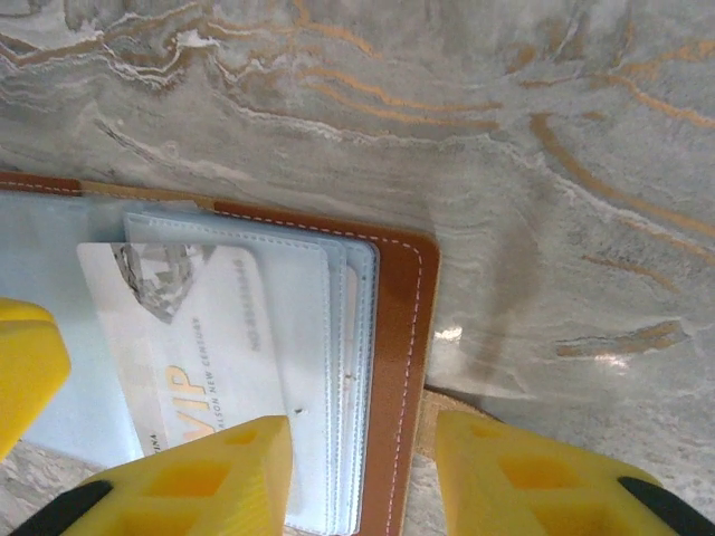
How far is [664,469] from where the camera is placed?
0.321ft

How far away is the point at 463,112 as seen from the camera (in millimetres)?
86

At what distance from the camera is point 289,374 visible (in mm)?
113

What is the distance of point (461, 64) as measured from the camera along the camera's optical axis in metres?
0.083

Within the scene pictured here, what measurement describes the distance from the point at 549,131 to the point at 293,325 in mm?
70

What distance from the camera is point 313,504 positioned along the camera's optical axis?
0.424 ft

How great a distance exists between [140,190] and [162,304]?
3.2 cm

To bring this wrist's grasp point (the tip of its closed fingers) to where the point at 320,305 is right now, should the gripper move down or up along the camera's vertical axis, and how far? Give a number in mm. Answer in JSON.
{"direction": "up", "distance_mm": 27}

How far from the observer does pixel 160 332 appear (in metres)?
0.121

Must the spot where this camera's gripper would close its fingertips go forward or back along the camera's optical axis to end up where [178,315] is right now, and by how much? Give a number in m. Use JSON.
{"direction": "forward", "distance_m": 0.023}

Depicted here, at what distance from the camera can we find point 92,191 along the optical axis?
124 mm

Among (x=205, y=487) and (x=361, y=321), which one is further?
(x=361, y=321)

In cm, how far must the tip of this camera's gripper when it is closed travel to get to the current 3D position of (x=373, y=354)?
2.0

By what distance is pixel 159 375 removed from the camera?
0.127 m

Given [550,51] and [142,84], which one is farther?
[142,84]

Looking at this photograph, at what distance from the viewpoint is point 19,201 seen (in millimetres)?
124

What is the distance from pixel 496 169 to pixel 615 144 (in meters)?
0.021

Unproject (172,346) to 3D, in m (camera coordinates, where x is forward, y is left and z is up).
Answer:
(0.121, 0.052, -0.022)

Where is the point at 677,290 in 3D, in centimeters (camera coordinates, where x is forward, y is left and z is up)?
(8.4, -6.2, -0.4)

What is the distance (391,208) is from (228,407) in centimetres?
7.4

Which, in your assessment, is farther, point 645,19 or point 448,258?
point 448,258

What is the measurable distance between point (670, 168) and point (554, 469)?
0.186 feet

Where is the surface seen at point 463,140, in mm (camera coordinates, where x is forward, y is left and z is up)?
(88, -21, 26)

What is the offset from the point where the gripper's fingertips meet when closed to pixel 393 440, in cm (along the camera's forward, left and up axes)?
(2.3, -0.8, -1.1)
